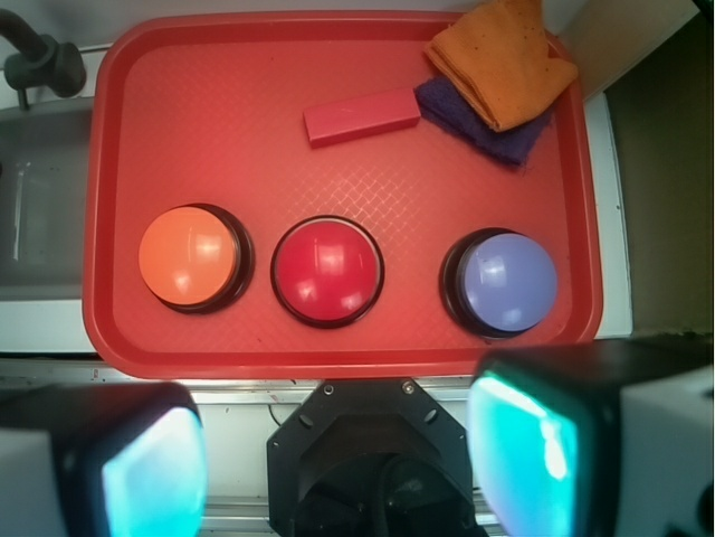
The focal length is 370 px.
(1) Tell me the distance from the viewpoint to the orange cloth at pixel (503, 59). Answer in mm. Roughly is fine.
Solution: 278 millimetres
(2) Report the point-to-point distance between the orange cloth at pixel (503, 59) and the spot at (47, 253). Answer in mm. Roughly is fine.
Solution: 410 millimetres
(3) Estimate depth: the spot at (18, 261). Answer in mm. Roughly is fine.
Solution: 301 millimetres
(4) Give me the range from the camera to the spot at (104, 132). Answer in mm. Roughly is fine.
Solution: 288 millimetres
